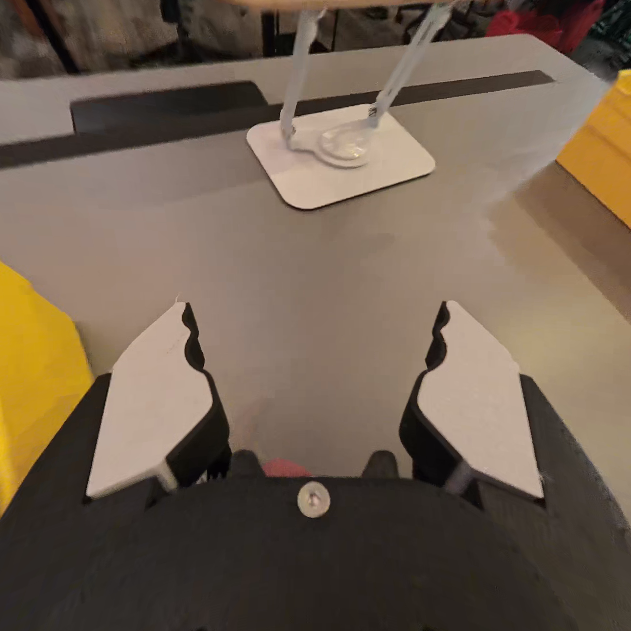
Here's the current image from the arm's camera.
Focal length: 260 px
From the camera, the point at (473, 409) is more distant than the point at (455, 500) by 2.1 centimetres.
Looking through the camera, the grey table located at (307, 259) is about 28.1 centimetres away.
The direct distance between the round disc located at (344, 147) and the grey table located at (307, 259) works out to 18.4 centimetres.
